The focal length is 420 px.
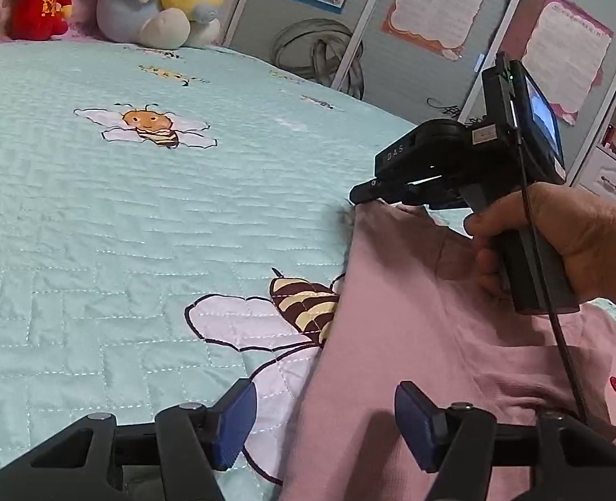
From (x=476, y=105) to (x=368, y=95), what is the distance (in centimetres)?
59.0

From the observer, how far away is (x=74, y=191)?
9.29 inches

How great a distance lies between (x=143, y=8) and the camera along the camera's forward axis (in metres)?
0.931

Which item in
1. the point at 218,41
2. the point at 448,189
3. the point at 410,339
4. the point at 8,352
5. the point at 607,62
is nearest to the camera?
the point at 8,352

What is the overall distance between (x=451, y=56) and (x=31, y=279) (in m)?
2.269

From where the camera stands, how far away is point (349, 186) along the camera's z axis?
43.4 centimetres

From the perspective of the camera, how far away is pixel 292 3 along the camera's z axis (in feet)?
6.769

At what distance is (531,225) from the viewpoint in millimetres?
230

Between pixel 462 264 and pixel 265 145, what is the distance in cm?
25.2

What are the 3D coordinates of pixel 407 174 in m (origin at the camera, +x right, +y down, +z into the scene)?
(0.074, -0.058, 0.304)

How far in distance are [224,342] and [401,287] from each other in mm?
124

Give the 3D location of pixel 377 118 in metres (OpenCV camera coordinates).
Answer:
(0.173, -0.339, 1.022)

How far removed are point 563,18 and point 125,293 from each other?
244.2 cm

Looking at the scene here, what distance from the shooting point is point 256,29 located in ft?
7.111

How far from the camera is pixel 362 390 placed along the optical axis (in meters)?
0.166

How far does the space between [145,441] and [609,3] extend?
2638mm

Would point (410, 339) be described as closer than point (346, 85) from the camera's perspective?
Yes

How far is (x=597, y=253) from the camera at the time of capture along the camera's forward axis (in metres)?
0.214

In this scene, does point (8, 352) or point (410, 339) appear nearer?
point (8, 352)

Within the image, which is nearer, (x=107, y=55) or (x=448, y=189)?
(x=448, y=189)

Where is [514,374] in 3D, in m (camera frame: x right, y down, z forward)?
(0.115, 0.067, 0.205)

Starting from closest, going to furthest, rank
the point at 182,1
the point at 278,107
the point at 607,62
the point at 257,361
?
the point at 257,361 → the point at 278,107 → the point at 182,1 → the point at 607,62

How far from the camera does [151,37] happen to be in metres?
0.959
